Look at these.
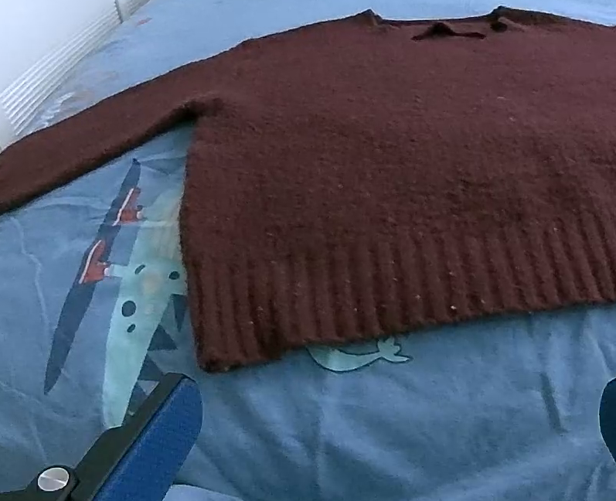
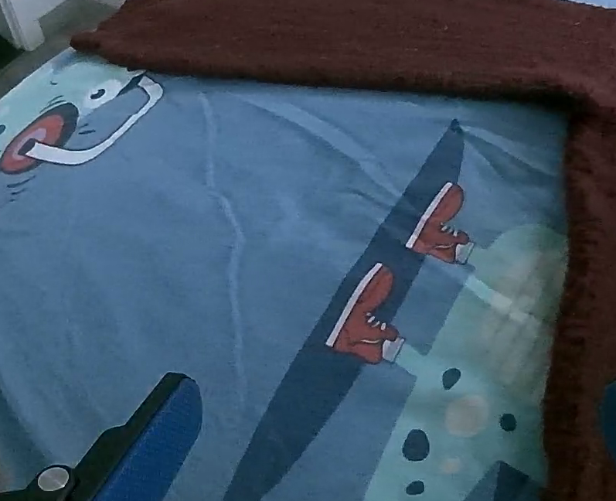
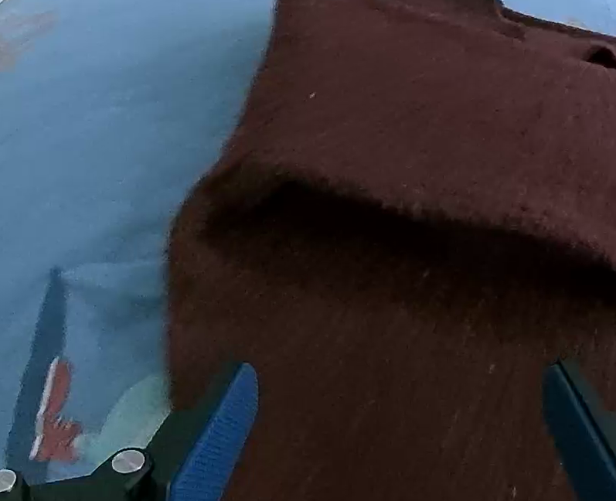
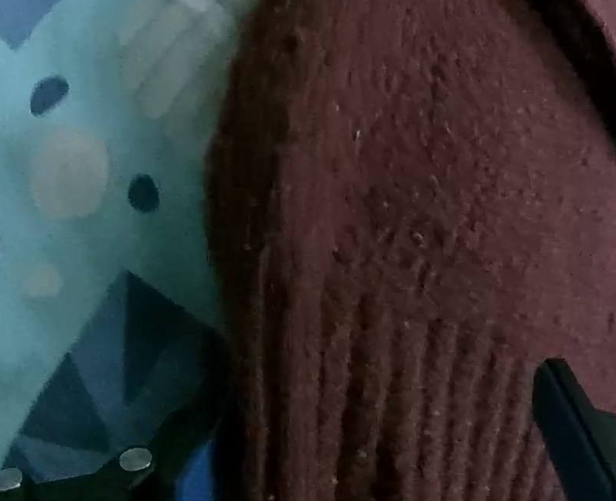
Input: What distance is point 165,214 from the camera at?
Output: It's roughly 13 cm from the lens.
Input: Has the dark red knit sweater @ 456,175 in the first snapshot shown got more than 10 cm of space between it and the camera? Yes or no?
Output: yes
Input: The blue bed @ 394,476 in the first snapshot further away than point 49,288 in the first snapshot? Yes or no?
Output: no
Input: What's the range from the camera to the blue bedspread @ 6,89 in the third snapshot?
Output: 29 cm from the camera.
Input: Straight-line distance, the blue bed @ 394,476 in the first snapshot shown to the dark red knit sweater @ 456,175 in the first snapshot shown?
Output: That's roughly 19 cm.
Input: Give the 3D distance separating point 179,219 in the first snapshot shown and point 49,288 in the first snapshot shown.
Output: Best guess: 13 cm.
